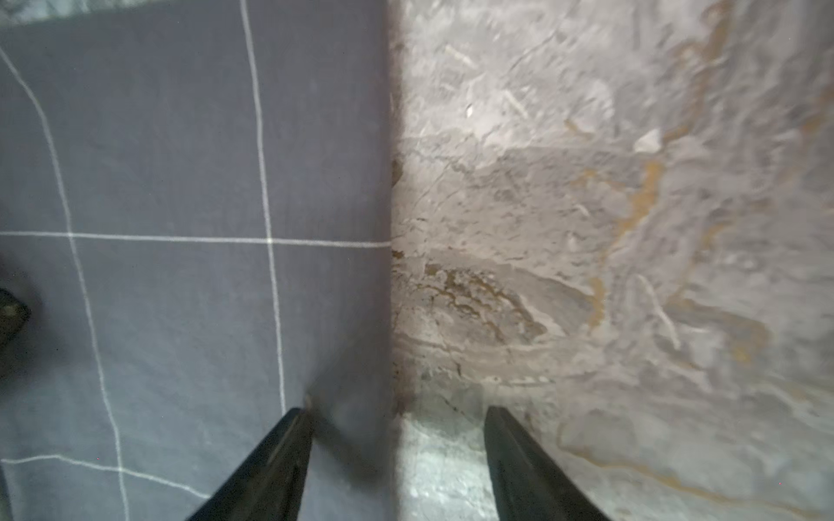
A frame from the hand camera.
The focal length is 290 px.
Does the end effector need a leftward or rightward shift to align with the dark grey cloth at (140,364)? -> Left
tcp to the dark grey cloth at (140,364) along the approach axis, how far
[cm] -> 2.0 centimetres
